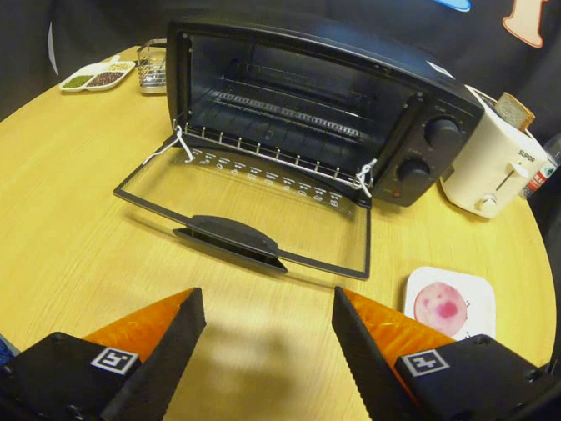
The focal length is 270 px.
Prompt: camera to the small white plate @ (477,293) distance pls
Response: 27.7 centimeters

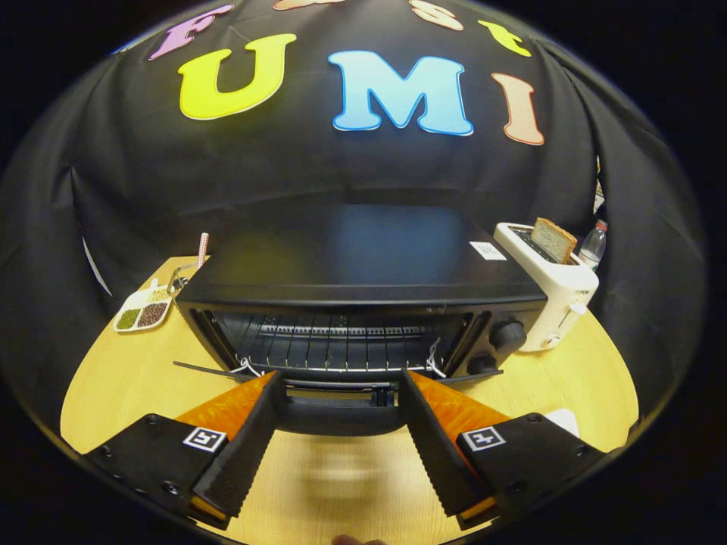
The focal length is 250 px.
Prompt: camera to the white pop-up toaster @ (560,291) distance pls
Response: 26.4 centimeters

